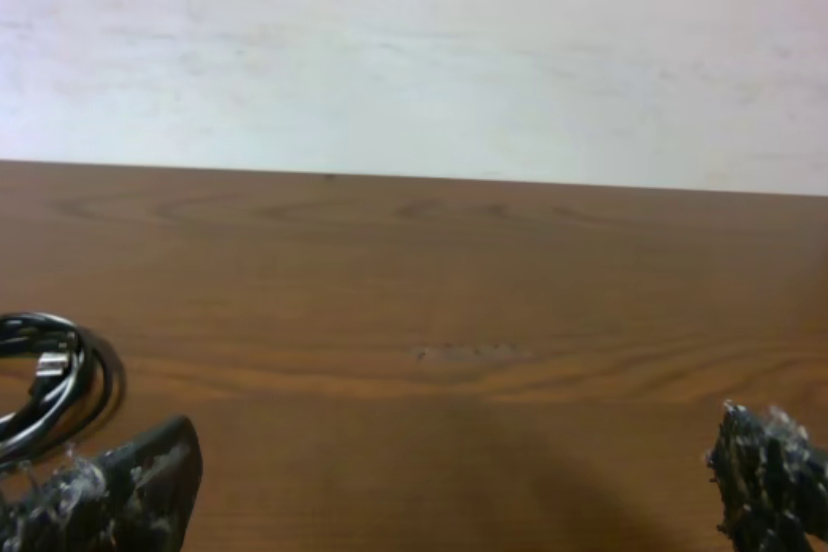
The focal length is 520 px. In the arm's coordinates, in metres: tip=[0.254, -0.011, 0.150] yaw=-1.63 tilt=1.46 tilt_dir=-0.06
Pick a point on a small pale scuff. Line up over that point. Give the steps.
Small pale scuff: at (467, 352)
Where the gripper would land: below the picture
Offset right in the picture ~ 0.017 m
Offset up in the picture ~ 0.214 m
Picture right, in the arm's axes = (cos(yaw), sin(yaw)) = (cos(-1.63), sin(-1.63)) = (-0.059, -0.998)
Picture up, in the arm's axes = (-sin(yaw), cos(yaw)) = (0.998, -0.059)
Move = offset right * picture right + offset up * picture up = 0.017 * (-0.059, -0.998) + 0.214 * (0.998, -0.059) = (0.213, -0.030) m
Goal = tip + move = (0.254, -0.011) + (0.213, -0.030) = (0.467, -0.041) m
Distance to move = sqrt(0.213**2 + (-0.030)**2) = 0.215 m
Already lined up (within 0.02 m)? 0.215 >= 0.02, so no
